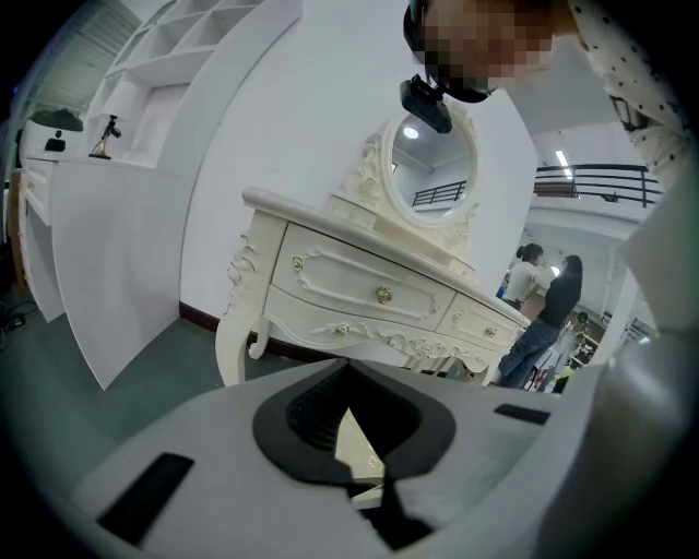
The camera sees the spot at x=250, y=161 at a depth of 54 centimetres.
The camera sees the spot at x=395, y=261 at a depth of 29 centimetres.
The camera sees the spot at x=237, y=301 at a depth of 28 centimetres.
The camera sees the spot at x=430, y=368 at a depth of 106 centimetres.
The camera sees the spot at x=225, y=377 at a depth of 32 centimetres.
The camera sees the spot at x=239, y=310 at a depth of 29 centimetres.
